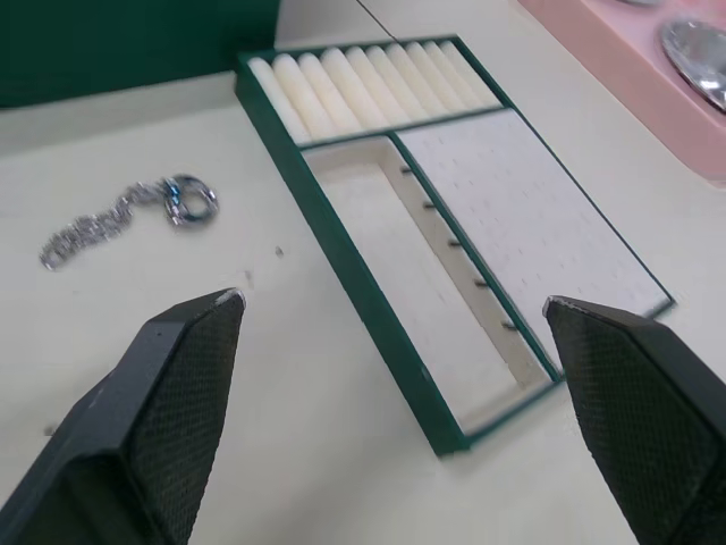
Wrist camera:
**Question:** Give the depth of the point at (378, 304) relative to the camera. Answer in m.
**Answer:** 0.179 m

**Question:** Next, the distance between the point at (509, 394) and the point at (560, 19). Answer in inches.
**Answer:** 13.5 in

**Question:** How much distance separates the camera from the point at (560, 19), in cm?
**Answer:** 37.5 cm

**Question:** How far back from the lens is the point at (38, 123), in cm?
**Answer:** 19.1 cm

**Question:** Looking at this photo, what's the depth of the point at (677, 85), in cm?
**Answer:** 33.6 cm

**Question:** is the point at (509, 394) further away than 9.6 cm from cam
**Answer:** Yep

